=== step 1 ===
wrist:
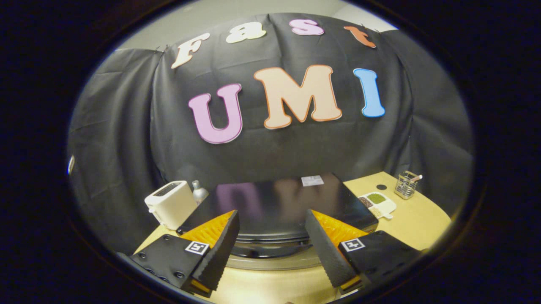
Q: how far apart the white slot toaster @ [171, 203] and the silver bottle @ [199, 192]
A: 13.8 centimeters
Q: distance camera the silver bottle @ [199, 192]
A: 43.6 centimeters
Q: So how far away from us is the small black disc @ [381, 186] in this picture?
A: 51.0 centimeters
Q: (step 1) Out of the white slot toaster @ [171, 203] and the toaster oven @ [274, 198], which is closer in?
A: the toaster oven
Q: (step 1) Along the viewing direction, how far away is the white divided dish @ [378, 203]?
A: 39.0 centimeters
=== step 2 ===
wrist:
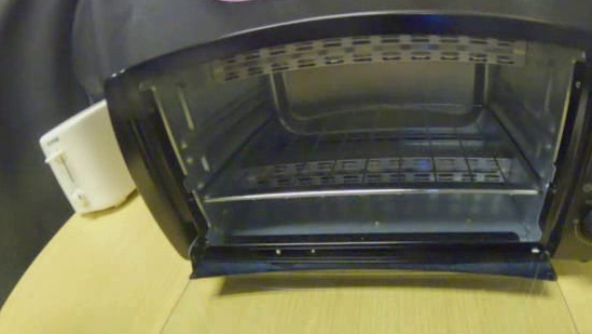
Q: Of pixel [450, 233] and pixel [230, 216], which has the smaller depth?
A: pixel [450, 233]
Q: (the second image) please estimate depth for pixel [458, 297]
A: 20.2 centimeters
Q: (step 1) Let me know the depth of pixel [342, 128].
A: 59.7 centimeters
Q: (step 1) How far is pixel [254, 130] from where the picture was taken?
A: 62.2 centimeters
